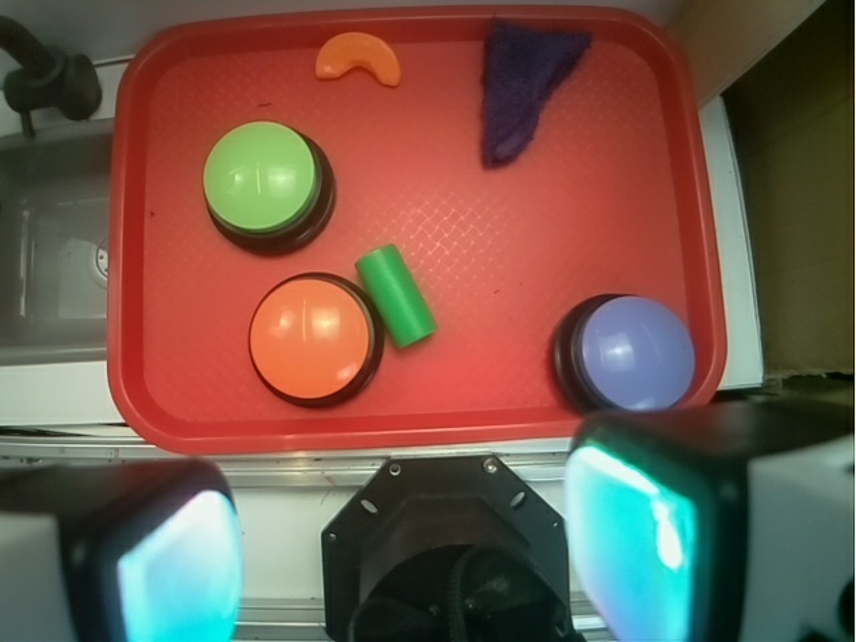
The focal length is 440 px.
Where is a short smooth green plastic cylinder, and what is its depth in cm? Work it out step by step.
Position in the image: (399, 293)
Edges: (373, 252), (419, 341)
Span in pixels = sqrt((419 - 373)^2 + (341 - 252)^2) = 100 px
Physical span: about 6.2 cm
Depth = focal length * physical span / span in pixels = 440 * 6.2 / 100 = 27.3 cm
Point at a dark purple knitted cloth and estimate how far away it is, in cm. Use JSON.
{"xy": [523, 82], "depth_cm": 30.7}
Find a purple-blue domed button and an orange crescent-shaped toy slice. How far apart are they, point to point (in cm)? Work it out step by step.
Purple-blue domed button: pixel (629, 352), depth: about 25.9 cm
Orange crescent-shaped toy slice: pixel (357, 58), depth: about 31.0 cm
Offset across the image: about 26.8 cm
Depth offset = 31.0 - 25.9 = 5.1 cm
Total distance = sqrt(offset across the image^2 + depth offset^2) = sqrt(26.8^2 + 5.1^2) = 27.3 cm
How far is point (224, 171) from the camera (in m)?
0.275
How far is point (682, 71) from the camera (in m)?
0.310
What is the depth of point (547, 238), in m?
0.305
